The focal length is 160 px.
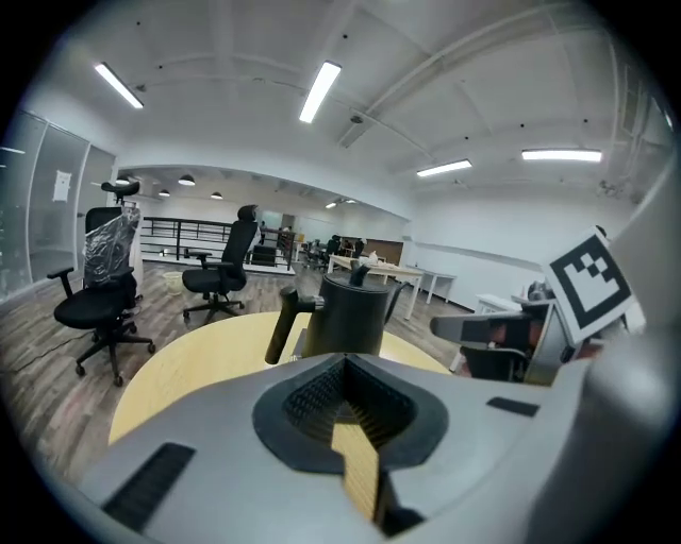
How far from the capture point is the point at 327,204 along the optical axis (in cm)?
556.8

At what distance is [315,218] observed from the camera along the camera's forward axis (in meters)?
5.55

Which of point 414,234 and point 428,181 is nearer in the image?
point 428,181

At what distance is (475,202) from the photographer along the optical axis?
10.379 ft

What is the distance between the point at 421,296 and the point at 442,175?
10.823 ft

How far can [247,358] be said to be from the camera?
26.9 centimetres

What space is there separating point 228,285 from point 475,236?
4825mm

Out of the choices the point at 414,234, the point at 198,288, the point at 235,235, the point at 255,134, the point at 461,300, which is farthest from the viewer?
the point at 414,234

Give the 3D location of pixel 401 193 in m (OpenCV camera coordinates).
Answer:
(1.857, -2.434, 4.507)

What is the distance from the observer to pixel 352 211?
5973 mm

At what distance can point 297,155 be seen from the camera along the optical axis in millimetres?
3189

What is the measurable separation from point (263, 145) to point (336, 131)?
1.72 meters

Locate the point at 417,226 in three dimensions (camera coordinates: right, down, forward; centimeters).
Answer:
(243.5, -146.4, 476.2)

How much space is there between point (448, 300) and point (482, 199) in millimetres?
2768

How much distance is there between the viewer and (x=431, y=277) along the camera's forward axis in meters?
4.32

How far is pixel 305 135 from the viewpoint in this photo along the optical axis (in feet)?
10.14

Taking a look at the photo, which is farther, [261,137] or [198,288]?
[261,137]
